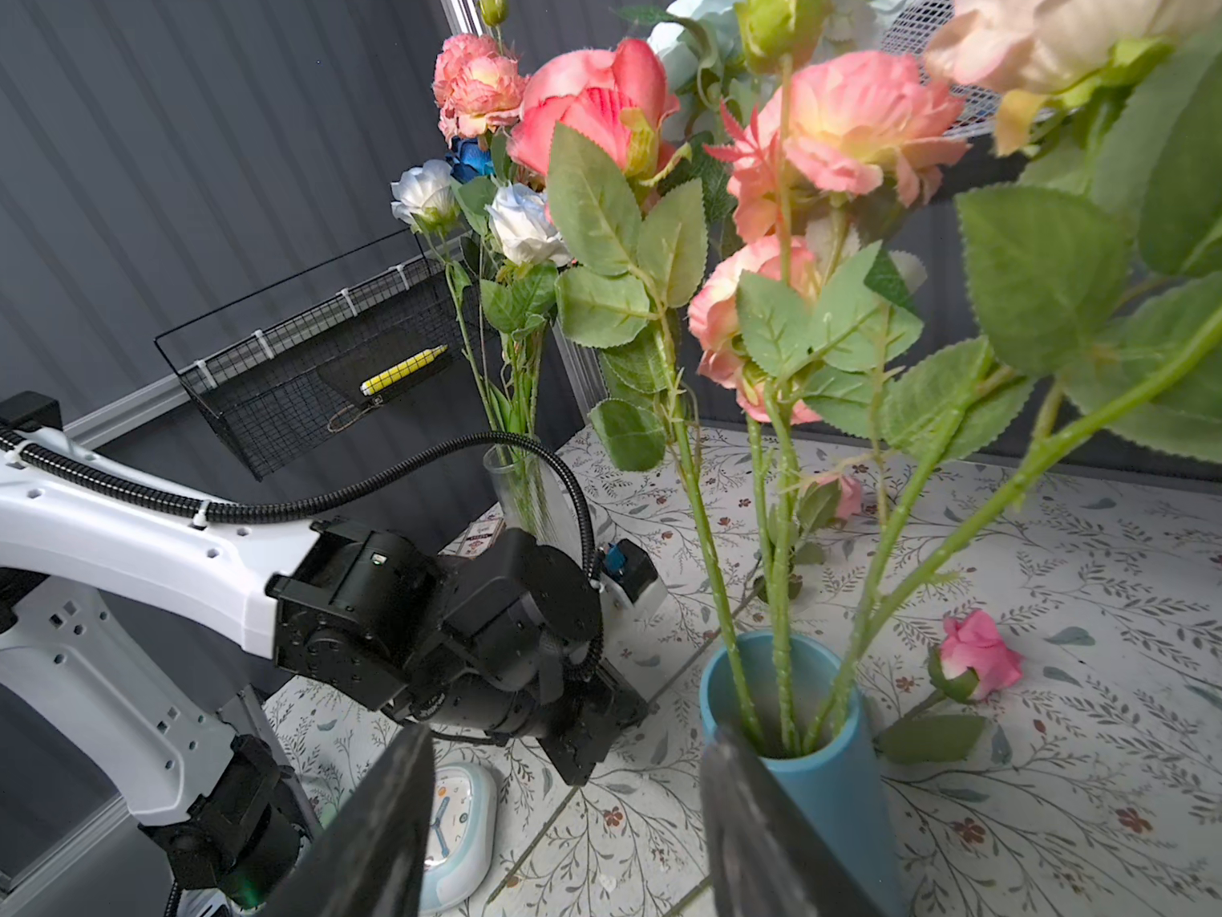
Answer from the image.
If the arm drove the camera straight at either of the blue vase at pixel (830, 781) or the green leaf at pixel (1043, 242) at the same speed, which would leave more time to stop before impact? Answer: the blue vase
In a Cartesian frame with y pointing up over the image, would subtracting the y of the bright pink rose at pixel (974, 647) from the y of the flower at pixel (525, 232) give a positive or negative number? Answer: positive
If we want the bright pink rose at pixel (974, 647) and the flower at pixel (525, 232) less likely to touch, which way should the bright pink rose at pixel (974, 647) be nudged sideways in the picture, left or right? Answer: right
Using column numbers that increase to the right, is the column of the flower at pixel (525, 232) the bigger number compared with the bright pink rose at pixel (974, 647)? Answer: no
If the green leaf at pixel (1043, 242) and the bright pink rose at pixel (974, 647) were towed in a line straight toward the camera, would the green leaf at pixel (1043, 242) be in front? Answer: yes
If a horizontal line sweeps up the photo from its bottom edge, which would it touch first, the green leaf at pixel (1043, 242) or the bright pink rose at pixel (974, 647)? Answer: the bright pink rose
